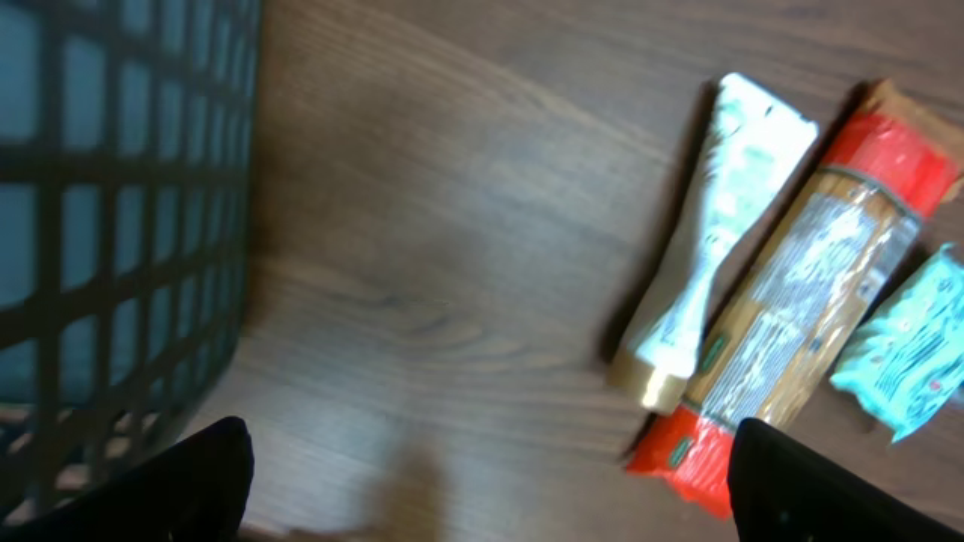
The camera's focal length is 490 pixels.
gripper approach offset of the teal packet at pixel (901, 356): 20.8 centimeters
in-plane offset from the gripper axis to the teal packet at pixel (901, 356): 29.2 centimeters to the right, 12.9 centimeters down
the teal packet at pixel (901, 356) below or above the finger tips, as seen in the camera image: above
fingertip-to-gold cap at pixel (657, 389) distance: 22.9 centimeters
